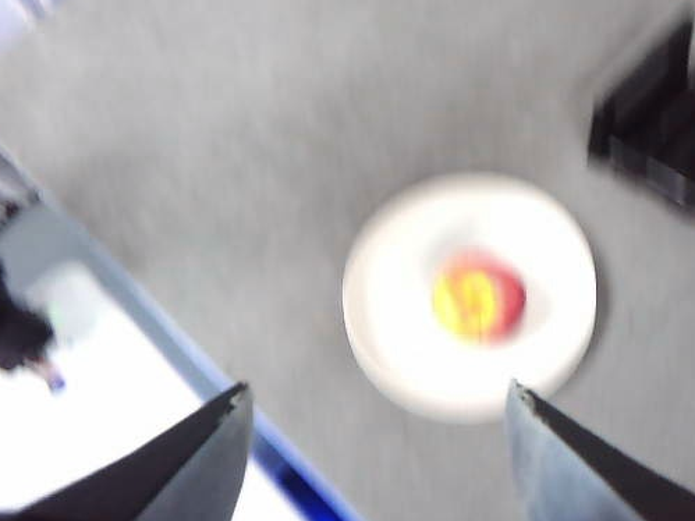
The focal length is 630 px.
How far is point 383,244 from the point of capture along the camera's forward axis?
1.792 feet

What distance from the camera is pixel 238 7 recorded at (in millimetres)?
721

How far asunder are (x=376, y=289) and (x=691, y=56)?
354mm

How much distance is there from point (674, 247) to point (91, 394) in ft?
1.651

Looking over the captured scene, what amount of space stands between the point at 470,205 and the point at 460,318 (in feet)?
0.434

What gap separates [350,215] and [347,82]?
0.498ft

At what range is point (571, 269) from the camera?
487 mm

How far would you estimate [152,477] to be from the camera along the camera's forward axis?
0.292 feet

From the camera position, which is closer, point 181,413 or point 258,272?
point 181,413

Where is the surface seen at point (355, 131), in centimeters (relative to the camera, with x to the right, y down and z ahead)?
(0.8, -12.5, 61.0)

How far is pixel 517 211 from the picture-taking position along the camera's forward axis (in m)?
0.521

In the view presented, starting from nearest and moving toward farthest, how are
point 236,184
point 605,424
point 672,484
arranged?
point 672,484, point 605,424, point 236,184

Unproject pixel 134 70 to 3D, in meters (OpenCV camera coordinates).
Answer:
(-0.232, -0.208, 0.715)

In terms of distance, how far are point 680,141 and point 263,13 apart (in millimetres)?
451

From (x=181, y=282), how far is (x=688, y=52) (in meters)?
0.481

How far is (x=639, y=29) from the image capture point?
0.580m

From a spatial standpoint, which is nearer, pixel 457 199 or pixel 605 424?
pixel 605 424

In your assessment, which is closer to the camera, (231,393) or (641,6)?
(231,393)

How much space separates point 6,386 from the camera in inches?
23.01

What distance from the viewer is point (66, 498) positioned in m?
0.084

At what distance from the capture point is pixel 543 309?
48.8 cm

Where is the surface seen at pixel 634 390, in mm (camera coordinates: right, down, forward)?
(211, 96, 449)

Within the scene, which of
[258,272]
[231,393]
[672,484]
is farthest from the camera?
[258,272]
